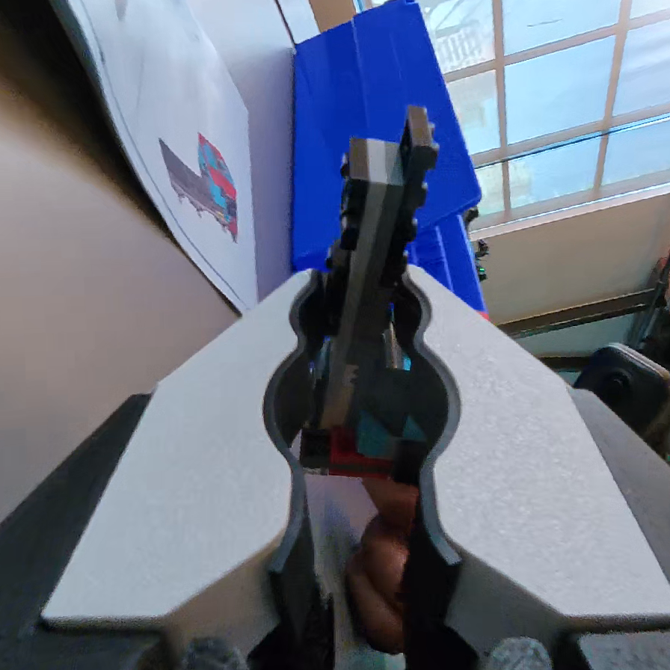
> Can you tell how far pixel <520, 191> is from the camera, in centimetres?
About 452.9 centimetres
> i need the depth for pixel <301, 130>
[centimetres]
About 40.2 centimetres
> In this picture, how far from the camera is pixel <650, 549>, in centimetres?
About 6.9 centimetres
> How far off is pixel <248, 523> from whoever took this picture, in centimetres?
About 7.4 centimetres
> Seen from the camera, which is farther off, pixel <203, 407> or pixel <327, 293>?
Pixel <327, 293>
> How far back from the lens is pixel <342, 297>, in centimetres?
About 12.7 centimetres
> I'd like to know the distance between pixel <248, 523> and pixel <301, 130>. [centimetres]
About 36.4 centimetres
